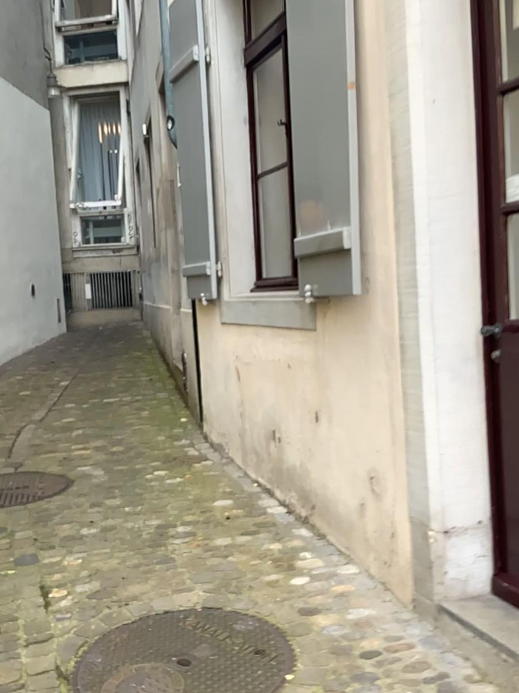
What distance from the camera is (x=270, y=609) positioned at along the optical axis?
3.13 m

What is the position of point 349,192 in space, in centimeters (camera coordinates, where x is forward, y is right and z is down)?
(310, 31, -53)

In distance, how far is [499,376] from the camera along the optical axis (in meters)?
2.88

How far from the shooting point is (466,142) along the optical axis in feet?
9.22

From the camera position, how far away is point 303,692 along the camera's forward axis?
8.49 feet

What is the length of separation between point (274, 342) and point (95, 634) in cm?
171

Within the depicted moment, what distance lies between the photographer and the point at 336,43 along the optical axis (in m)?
3.16

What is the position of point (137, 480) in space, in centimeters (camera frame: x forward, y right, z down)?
(474, -66, 72)

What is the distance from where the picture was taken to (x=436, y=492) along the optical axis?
9.49ft

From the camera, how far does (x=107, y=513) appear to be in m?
4.22

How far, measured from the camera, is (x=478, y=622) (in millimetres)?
2708

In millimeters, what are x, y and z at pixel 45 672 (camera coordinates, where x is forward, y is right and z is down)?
(2768, -676, 1028)

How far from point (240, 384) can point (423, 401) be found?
208cm

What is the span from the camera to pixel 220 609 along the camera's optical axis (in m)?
3.15

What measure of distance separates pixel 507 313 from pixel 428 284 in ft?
0.88

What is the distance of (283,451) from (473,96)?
6.66ft
